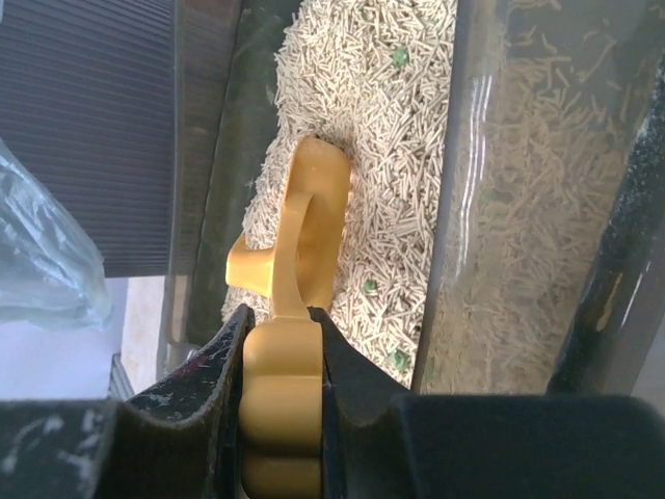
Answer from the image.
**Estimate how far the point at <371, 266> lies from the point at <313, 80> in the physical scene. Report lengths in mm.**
~126 millimetres

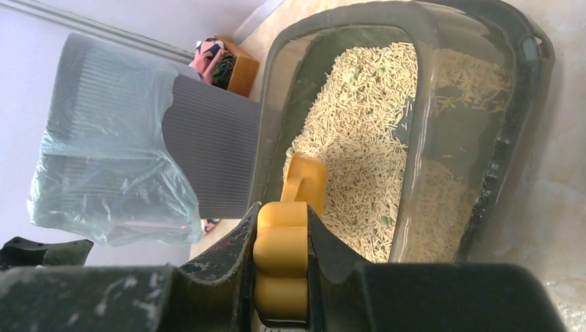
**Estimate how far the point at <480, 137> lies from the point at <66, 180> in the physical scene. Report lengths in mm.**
~382 millimetres

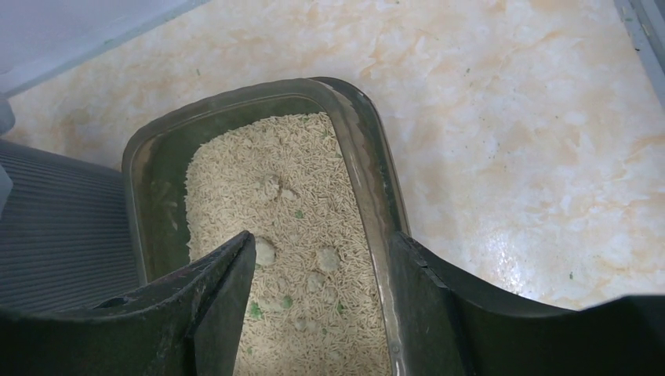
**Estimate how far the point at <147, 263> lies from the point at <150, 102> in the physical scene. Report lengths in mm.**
~232 millimetres

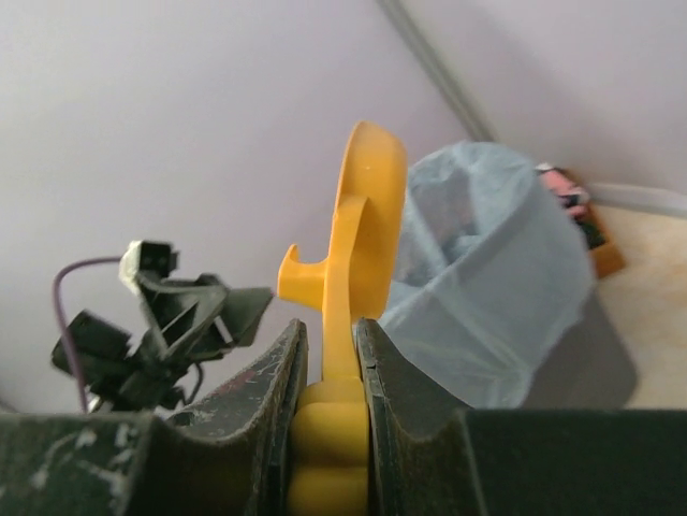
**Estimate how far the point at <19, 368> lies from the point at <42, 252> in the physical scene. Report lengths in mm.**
~218 millimetres

